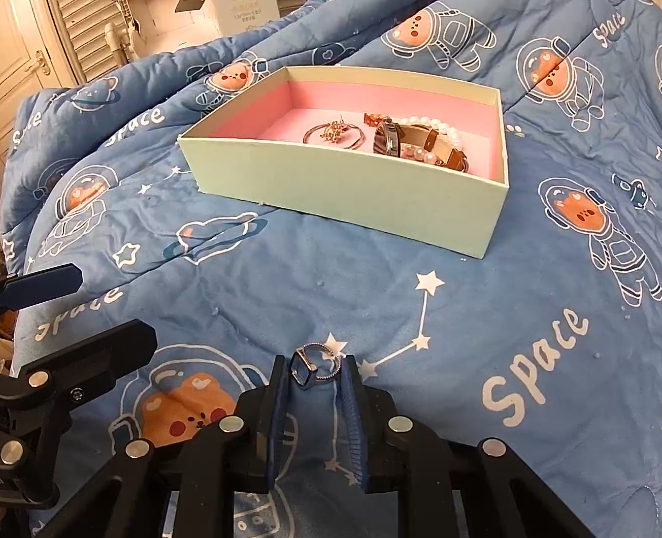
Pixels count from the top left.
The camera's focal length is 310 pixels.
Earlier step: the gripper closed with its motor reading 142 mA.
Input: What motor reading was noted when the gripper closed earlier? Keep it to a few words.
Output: 142 mA
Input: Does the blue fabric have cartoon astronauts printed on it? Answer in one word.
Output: Yes
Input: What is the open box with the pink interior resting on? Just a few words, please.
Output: A blue patterned blanket
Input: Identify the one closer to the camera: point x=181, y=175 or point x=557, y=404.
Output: Point x=557, y=404
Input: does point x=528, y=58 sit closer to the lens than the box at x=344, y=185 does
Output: Nope
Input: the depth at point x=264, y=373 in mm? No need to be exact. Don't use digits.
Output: One hundred twenty-four millimetres
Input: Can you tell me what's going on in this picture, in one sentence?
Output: A black gripper holds a ring above a blue space-themed blanket, with an open box of jewelry lying behind it.
